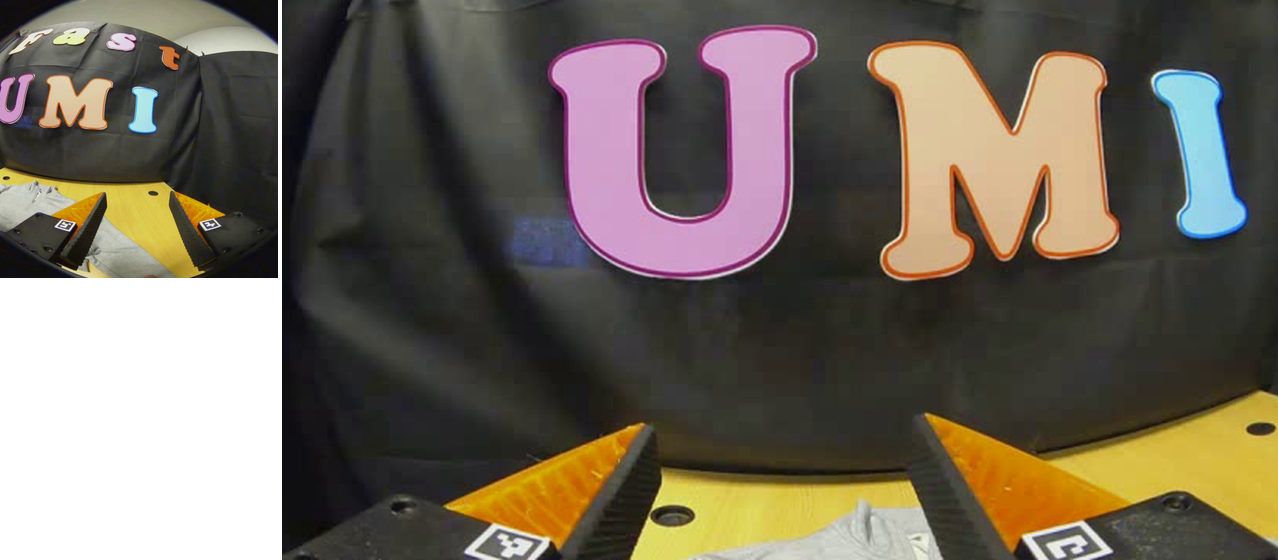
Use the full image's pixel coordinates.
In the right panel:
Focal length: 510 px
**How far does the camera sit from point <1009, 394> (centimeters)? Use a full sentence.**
The distance from the camera to point <1009, 394> is 56.9 cm.

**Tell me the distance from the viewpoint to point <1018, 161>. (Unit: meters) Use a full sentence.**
Point <1018, 161> lies at roughly 0.520 m from the camera.

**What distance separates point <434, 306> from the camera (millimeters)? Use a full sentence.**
The range from the camera to point <434, 306> is 537 mm.

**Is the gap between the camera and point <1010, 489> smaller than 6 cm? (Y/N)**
N

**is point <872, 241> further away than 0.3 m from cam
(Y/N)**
Y

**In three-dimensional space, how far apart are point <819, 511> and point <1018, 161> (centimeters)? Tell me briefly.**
Straight-line distance, point <819, 511> to point <1018, 161>: 52.4 cm.

